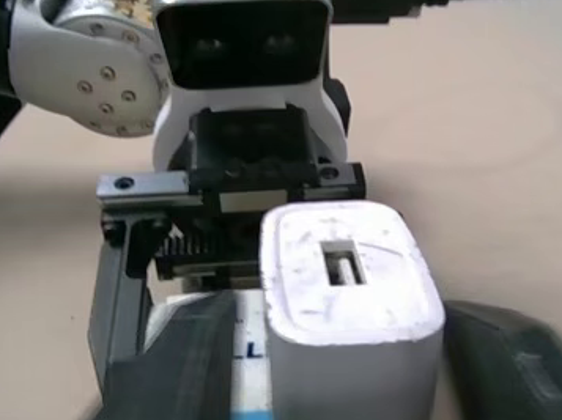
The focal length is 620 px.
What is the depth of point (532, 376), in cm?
7.4
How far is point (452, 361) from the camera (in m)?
0.088
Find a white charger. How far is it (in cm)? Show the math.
Pixel: (354, 313)
Edge pixels: (272, 391), (435, 382)
Span in pixels = sqrt((435 - 272)^2 + (391 - 382)^2) = 163 px
Real span: about 2.2 cm
Distance = focal length * real span / span in pixels = 620 * 2.2 / 163 = 8.4 cm
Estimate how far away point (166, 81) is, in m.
0.245
